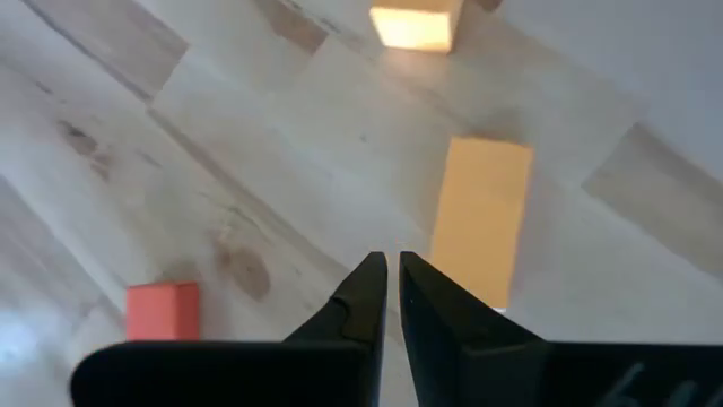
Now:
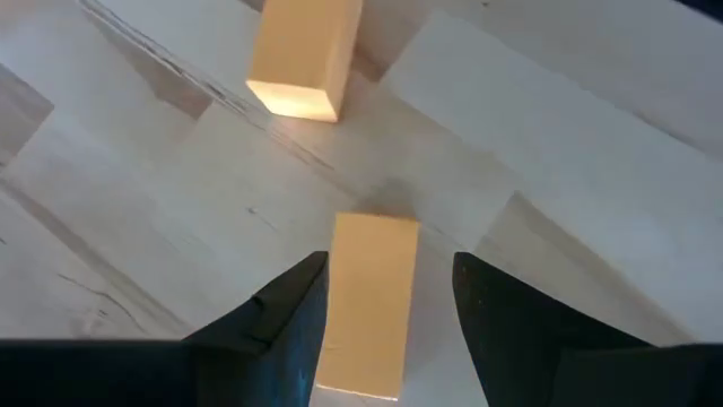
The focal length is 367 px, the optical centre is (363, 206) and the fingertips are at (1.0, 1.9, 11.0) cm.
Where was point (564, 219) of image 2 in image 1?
[690, 151]
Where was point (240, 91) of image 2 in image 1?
[355, 24]
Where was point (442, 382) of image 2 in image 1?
[547, 299]
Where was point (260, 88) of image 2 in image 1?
[381, 17]
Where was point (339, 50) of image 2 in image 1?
out of view
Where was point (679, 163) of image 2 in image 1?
out of view
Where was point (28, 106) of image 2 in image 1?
[167, 45]
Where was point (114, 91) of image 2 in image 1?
[238, 28]
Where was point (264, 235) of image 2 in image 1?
[376, 161]
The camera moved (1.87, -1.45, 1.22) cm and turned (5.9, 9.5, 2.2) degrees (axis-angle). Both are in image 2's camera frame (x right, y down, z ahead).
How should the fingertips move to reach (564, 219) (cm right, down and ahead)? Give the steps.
In image 1: (690, 151)
Lens distortion: small
Corrected for the turn = (690, 151) rotated by (-5.9, -9.5, -2.2) degrees = (590, 184)
Shift in y = 184 − 219 = -35 px
Pixels from centre = 184 − 206 = -22 px
Depth = (focal length × move down − pixels from centre × move ahead) / shift = (367 × (-1.45) − (-22) × 1.22) / (-35) = (-532.15 − (-26.84)) / (-35) = -505.31 / (-35) = 14.4 cm
Right of the camera = (x − centre x) × depth / focal length = (564 − 363) × 14.4 / 367 = 7.9 cm
Down from the camera = (y − centre y) × depth / focal length = (219 − 206) × 14.4 / 367 = 0.5 cm
From the fingertips = (right, down, depth) − fingertips = (7.9, 0.5, 14.4) − (1.0, 1.9, 11.0) = (6.9, -1.4, 3.4) cm
Would the fingertips close on that exact spot? no
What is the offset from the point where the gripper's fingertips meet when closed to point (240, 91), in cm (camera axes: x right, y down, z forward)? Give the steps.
In image 1: (355, 24)
Lens distortion: small
Corrected for the turn = (355, 24) rotated by (-5.9, -9.5, -2.2) degrees = (289, 68)
Shift in x = 289 − 240 = 49 px
Pixels from centre = 289 − 363 = -74 px
Depth = (focal length × move right − pixels from centre × move ahead) / shift = (367 × 1.87 − (-74) × 1.22) / 49 = (686.29 − (-90.28)) / 49 = 776.57 / 49 = 15.8 cm
Right of the camera = (x − centre x) × depth / focal length = (240 − 363) × 15.8 / 367 = -5.3 cm
Down from the camera = (y − centre y) × depth / focal length = (91 − 206) × 15.8 / 367 = -5.0 cm
From the fingertips = (right, down, depth) − fingertips = (-5.3, -5.0, 15.8) − (1.0, 1.9, 11.0) = (-6.3, -6.9, 4.8) cm
Would the fingertips close on that exact spot? no
